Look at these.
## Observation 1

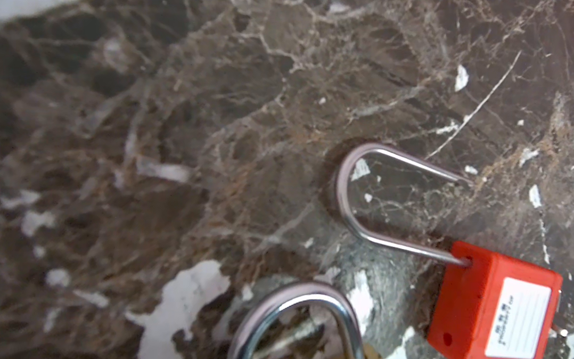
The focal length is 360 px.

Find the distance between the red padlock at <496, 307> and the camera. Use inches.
4.5
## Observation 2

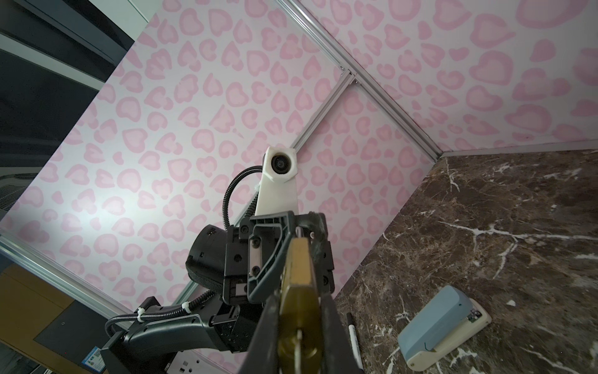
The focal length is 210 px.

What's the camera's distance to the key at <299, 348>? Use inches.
2.5
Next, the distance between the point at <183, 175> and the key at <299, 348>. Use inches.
28.1
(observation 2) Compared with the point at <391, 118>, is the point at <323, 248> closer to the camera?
yes
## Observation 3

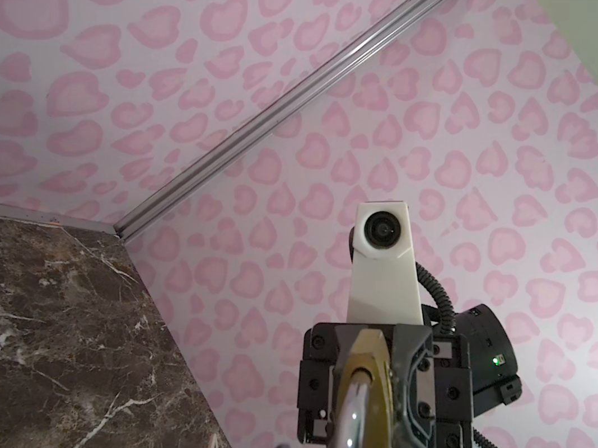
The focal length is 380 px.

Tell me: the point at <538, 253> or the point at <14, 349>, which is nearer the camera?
point at <14, 349>
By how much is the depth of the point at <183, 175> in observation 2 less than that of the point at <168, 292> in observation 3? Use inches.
5.9
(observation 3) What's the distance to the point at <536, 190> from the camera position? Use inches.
27.1
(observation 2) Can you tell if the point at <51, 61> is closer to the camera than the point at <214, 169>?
no
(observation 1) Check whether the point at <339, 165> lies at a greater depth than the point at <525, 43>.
no
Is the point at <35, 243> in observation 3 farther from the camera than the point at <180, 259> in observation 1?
yes
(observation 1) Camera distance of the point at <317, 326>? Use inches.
4.4
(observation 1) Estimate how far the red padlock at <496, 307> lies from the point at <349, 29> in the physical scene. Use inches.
3.9
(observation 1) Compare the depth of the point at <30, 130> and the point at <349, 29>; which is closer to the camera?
point at <30, 130>
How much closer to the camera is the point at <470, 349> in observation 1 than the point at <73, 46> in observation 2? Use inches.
75.2
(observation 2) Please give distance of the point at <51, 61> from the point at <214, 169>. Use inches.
72.6
